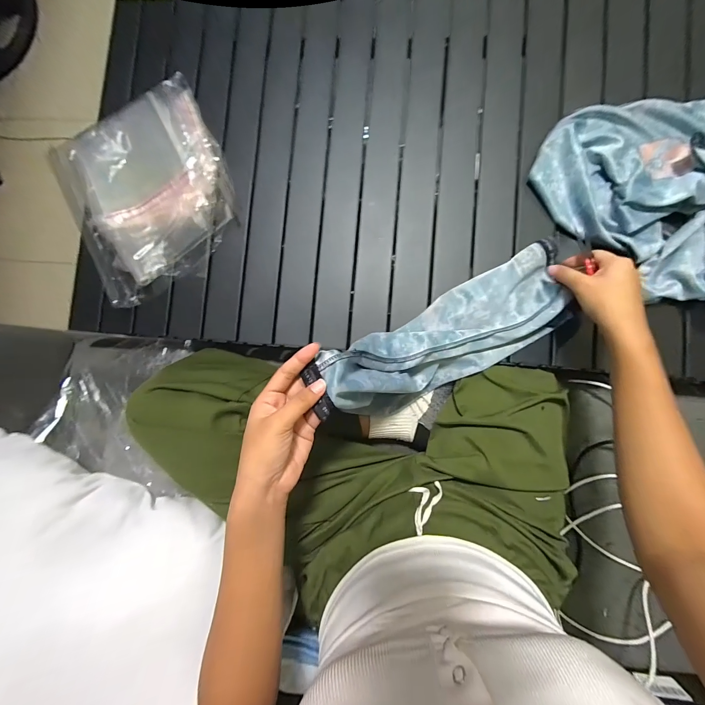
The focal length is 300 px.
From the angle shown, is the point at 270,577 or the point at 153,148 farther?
the point at 153,148

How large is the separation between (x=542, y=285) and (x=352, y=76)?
0.448 m

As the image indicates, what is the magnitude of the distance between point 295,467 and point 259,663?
170 millimetres

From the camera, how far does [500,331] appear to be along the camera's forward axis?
0.421 metres

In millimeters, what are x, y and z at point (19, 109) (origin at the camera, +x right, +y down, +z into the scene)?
(-1129, -823, 1012)

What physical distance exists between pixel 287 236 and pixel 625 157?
0.491 m

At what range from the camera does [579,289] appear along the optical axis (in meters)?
0.361

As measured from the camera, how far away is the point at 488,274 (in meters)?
0.420

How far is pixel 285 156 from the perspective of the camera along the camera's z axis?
0.484 m

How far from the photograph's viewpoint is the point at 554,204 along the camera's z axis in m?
0.432

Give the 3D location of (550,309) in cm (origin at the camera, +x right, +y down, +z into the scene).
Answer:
(26.6, -5.7, 40.1)

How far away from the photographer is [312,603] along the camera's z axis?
1.273 ft

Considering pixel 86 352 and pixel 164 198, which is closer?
pixel 164 198

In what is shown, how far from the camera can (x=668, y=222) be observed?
41.1 centimetres

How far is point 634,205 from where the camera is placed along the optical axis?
1.330ft

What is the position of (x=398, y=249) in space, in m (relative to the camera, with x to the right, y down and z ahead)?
(0.071, -0.157, 0.456)

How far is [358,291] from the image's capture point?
0.460 metres

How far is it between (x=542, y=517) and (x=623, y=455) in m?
0.139

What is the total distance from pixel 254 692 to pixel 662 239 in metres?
0.688

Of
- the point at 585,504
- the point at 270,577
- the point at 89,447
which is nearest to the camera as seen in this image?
the point at 270,577

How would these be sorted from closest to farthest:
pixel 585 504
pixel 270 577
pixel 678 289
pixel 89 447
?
1. pixel 270 577
2. pixel 678 289
3. pixel 585 504
4. pixel 89 447

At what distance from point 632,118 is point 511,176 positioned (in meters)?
0.179

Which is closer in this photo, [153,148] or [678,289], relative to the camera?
[678,289]
